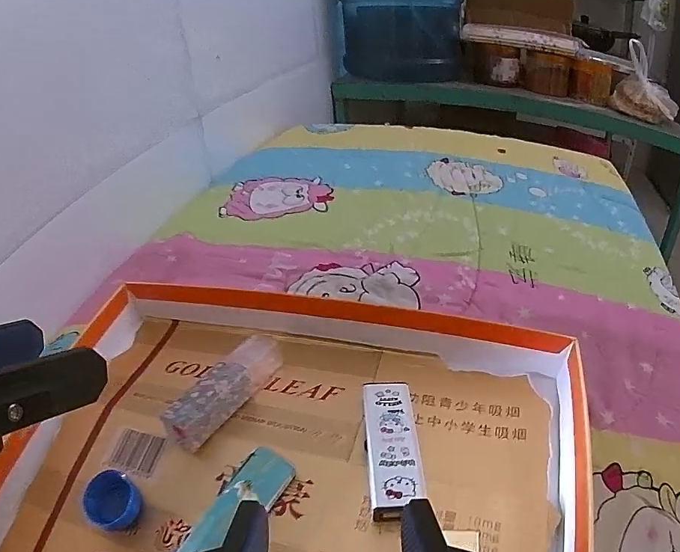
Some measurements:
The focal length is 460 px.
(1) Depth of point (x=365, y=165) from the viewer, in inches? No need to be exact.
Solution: About 21 in
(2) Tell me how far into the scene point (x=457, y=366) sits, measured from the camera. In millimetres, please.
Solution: About 263 mm
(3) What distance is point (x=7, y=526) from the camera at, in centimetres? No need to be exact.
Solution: About 18 cm
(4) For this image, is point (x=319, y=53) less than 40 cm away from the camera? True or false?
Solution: False
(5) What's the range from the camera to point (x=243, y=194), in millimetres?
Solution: About 491 mm
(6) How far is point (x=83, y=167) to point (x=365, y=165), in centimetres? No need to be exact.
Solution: About 31 cm
